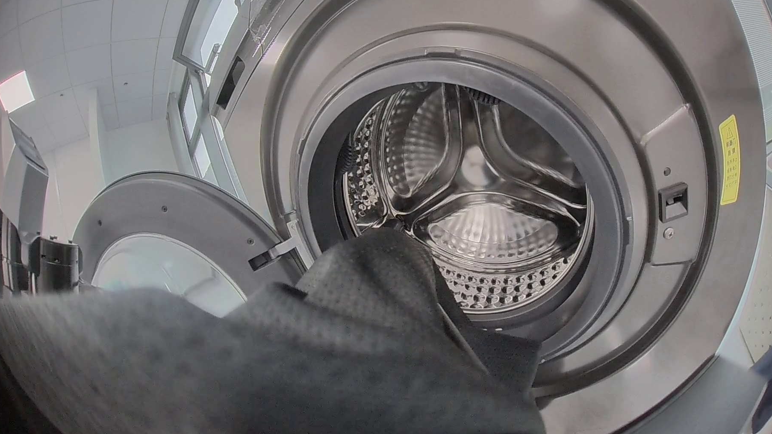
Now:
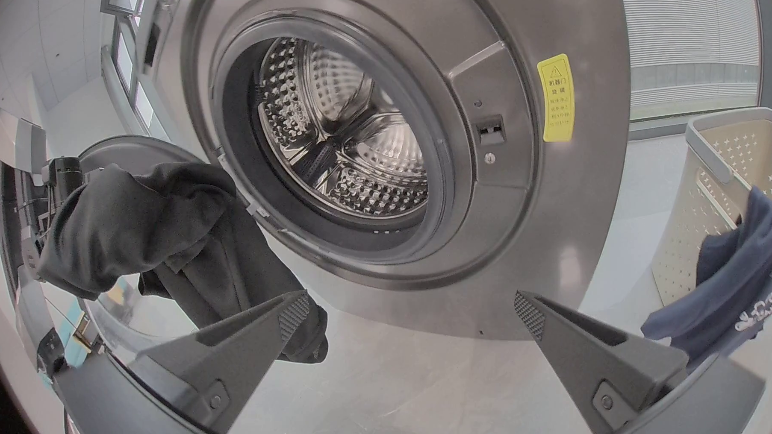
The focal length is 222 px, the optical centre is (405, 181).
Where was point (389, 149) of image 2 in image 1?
[468, 232]
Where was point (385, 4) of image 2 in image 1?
[574, 54]
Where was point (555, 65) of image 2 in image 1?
[729, 126]
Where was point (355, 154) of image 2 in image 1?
[426, 236]
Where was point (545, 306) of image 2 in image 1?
on the gripper
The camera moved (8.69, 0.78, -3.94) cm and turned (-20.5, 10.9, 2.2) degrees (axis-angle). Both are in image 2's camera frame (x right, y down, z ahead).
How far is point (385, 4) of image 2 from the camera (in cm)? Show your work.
Same point in image 1: (574, 54)
Lens distortion: too large to triangulate
Estimated depth ≈ 11.8 cm
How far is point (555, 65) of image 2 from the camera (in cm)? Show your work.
Same point in image 1: (729, 126)
Lens distortion: too large to triangulate
Estimated depth ≈ 10.2 cm
